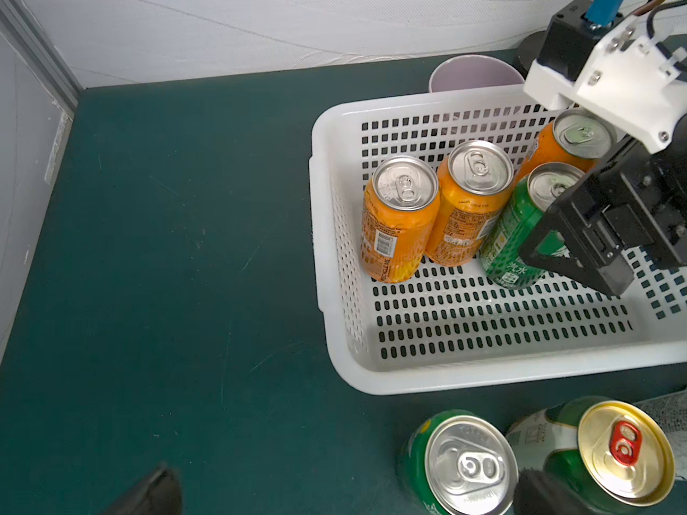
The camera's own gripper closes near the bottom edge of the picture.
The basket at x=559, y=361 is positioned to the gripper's right.
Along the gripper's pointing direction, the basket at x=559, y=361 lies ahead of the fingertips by 5 in.
